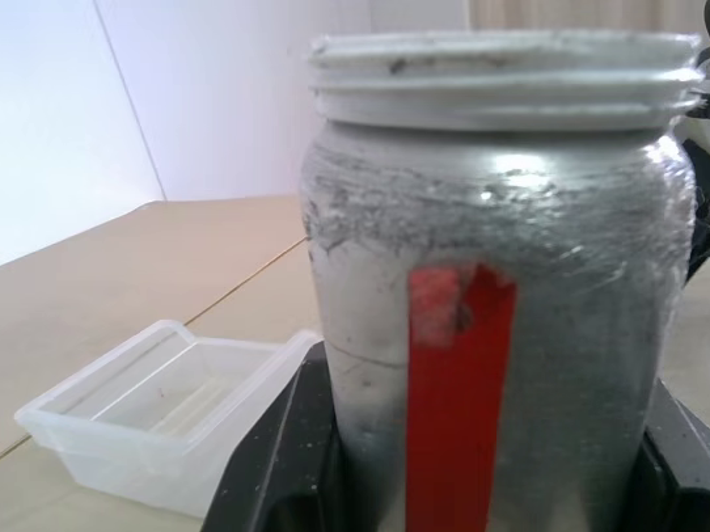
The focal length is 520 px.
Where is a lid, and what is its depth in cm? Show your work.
Location: (489, 79)
Endpoints: (312, 80), (698, 80)
Size in the image = 698 - 312 = 386 px
Actual size: about 4.3 cm
Distance from the camera = focal length * actual size / size in the image = 520 * 4.3 / 386 = 5.8 cm
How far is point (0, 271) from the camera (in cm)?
60.0
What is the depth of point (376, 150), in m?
0.058
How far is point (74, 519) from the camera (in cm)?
21.5
